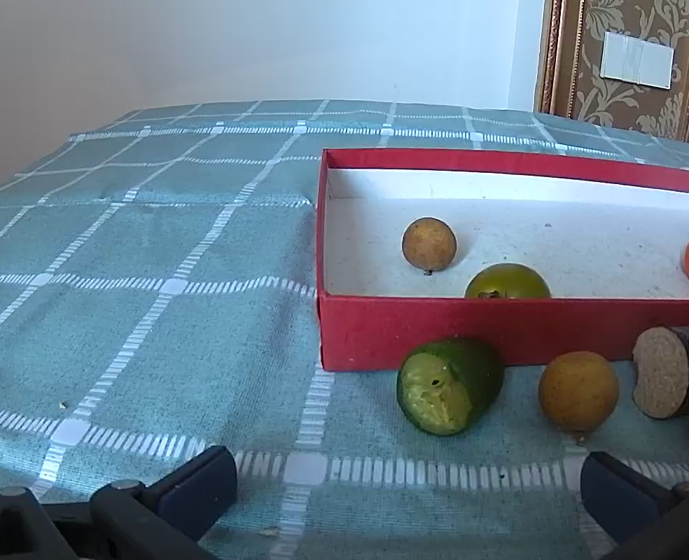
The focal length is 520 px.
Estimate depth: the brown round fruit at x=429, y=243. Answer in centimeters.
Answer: Close to 24.9 cm.
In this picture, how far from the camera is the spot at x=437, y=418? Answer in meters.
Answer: Around 0.162 m.
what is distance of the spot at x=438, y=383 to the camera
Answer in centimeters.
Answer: Somewhere near 16.0 cm.
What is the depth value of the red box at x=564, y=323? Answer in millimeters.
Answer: Somewhere near 182 mm.
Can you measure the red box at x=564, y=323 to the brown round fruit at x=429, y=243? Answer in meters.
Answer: ~0.086 m
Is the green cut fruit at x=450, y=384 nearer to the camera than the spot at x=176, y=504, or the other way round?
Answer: The spot at x=176, y=504 is nearer.
